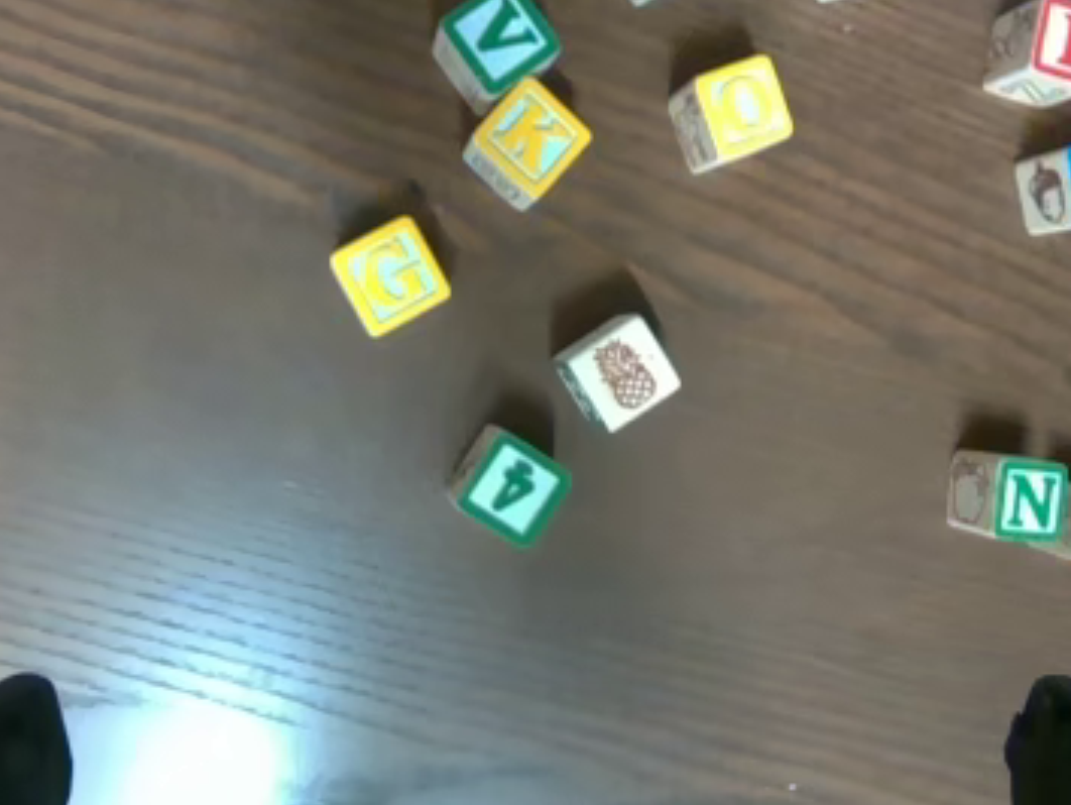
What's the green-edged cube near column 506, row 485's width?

~0.034 meters

